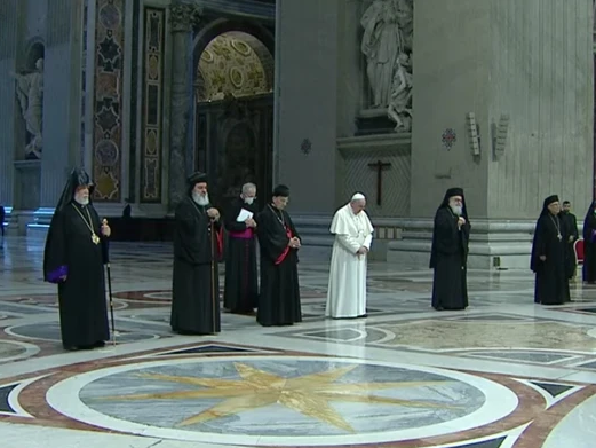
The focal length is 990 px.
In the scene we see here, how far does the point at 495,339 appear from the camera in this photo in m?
8.58

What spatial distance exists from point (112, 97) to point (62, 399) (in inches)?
782

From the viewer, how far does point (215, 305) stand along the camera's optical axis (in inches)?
353

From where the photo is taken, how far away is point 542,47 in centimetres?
1805

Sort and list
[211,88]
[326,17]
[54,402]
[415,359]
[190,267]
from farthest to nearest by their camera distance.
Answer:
[211,88] → [326,17] → [190,267] → [415,359] → [54,402]

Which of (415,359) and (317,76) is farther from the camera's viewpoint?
(317,76)

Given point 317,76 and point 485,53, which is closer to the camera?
point 485,53

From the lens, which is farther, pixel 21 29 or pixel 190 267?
pixel 21 29

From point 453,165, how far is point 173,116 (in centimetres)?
1133

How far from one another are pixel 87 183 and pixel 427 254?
410 inches

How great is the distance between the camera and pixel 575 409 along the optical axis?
5616 millimetres

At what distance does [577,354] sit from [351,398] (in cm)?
263

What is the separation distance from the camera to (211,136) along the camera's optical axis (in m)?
33.3

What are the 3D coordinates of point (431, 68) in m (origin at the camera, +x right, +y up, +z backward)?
(2.39, 2.78, -17.90)

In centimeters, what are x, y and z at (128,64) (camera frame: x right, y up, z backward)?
(-430, 404, -2517)

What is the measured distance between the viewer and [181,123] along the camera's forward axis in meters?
26.8

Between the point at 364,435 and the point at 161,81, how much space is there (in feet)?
73.1

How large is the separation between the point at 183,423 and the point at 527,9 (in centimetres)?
1435

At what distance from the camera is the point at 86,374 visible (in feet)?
21.5

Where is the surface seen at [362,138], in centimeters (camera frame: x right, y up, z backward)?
(125, 168, -1950)

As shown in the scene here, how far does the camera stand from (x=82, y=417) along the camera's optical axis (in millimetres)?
5191

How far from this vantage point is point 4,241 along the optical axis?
24.3 metres

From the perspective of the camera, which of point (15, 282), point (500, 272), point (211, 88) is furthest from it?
point (211, 88)
